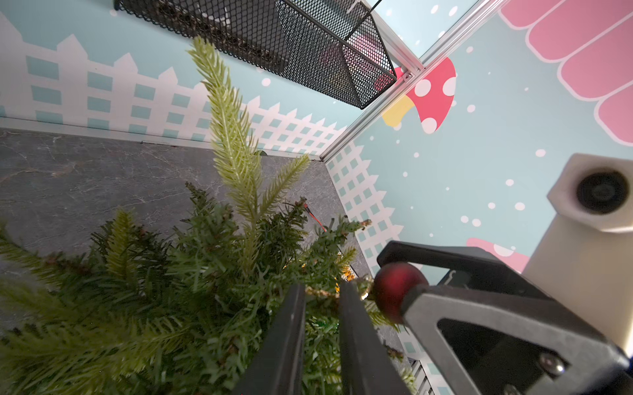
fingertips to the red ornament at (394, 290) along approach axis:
1.0 cm
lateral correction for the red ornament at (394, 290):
Right
